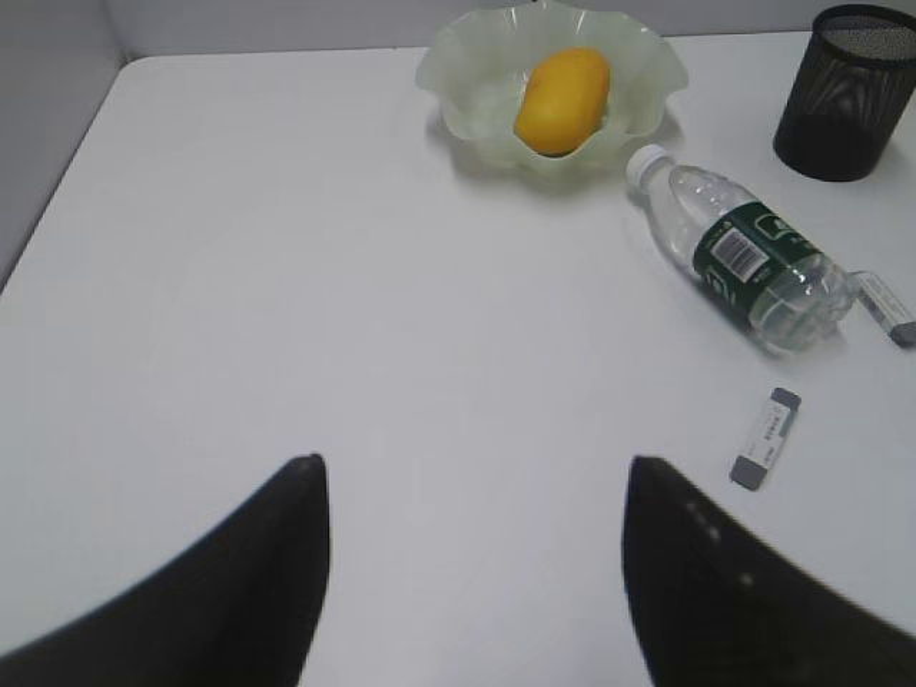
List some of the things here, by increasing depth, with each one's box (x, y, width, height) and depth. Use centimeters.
small gray white stick: [730, 388, 72, 103], 38.1 cm
plastic bottle: [627, 145, 229, 207], 43.9 cm
small gray white stick: [852, 271, 64, 77], 45.1 cm
black mesh cup: [774, 4, 142, 178], 48.1 cm
orange mango: [514, 47, 99, 109], 54.3 cm
translucent white bowl: [416, 0, 272, 176], 61.5 cm

